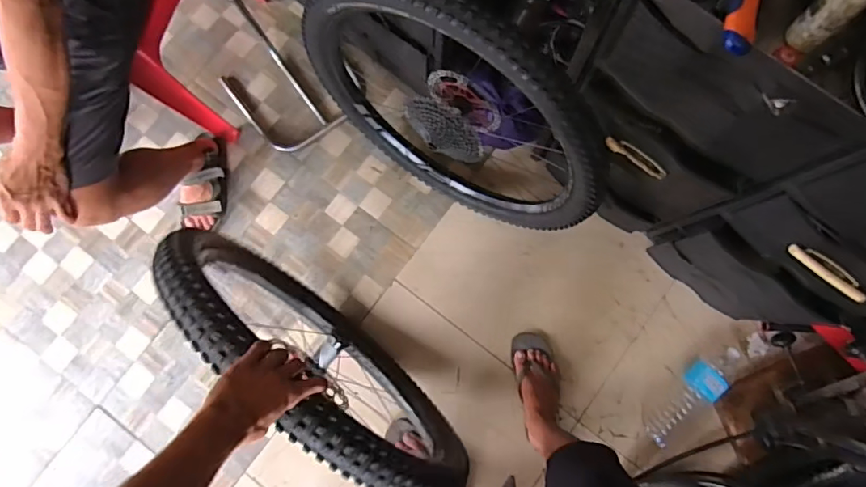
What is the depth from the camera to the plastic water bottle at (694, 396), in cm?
130.4
